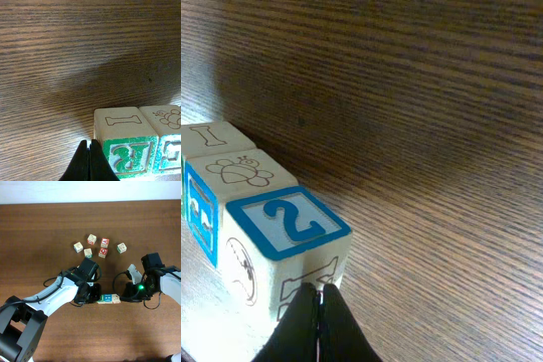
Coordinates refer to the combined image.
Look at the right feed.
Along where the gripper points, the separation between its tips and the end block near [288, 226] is 1.0 cm.
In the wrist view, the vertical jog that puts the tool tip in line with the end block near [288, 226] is 1.8 cm up.
